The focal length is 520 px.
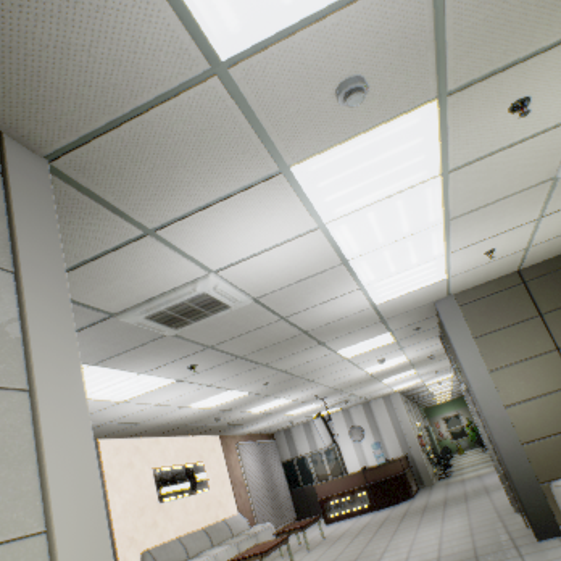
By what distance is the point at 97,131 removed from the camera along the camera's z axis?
8.06 feet

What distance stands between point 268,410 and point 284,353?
230 inches

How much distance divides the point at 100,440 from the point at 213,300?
6.71m

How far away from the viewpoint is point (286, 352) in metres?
7.86

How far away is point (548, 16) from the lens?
106 inches

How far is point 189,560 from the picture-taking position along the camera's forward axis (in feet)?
34.2

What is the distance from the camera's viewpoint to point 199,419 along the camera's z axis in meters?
11.4

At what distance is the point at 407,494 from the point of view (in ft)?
50.9

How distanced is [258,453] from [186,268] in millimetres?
14499

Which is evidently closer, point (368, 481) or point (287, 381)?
point (287, 381)

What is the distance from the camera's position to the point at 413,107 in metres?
3.05

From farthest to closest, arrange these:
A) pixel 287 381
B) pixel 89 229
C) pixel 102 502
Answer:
pixel 287 381 → pixel 89 229 → pixel 102 502

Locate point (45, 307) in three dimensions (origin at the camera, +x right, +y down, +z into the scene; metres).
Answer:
(-0.97, 0.11, 2.08)

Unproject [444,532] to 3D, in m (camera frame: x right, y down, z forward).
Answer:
(2.77, 4.31, 8.89)

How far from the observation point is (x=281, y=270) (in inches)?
187

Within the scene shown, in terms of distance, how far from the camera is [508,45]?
2811 millimetres

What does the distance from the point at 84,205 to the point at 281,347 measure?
16.0ft

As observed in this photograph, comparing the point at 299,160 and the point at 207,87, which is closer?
the point at 207,87

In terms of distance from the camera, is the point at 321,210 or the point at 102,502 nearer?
the point at 102,502

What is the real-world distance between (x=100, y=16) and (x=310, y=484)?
61.3 ft

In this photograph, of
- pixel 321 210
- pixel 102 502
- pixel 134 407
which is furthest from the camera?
pixel 134 407

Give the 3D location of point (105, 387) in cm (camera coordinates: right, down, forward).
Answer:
(-232, 142, 671)

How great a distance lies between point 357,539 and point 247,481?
17.7ft
